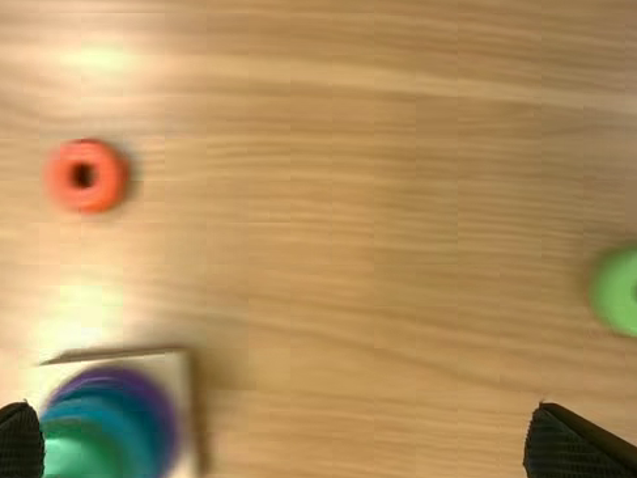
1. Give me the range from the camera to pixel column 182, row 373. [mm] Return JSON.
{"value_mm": 294}
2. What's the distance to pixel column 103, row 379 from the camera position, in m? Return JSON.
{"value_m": 0.258}
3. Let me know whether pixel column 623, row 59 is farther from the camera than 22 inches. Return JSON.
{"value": false}
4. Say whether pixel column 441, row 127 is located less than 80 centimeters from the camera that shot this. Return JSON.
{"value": true}
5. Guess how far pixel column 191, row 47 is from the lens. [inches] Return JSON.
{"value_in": 11.9}
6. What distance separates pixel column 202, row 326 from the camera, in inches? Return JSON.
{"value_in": 11.9}
